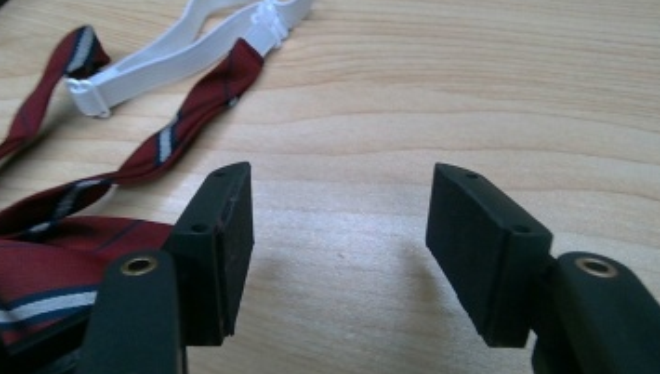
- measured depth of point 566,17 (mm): 169
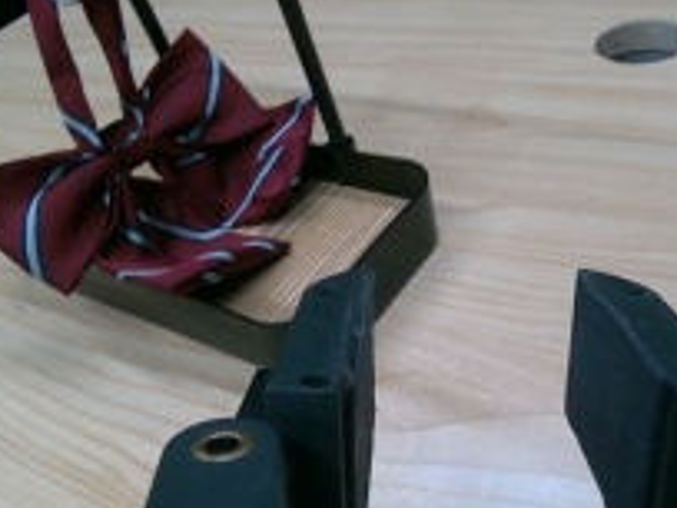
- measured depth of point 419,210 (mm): 279
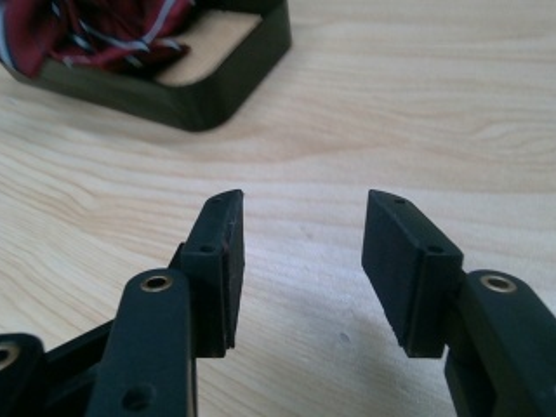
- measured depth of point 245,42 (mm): 186
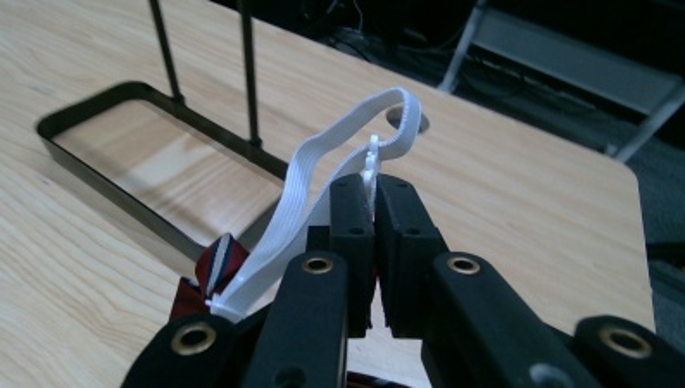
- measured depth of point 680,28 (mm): 1248
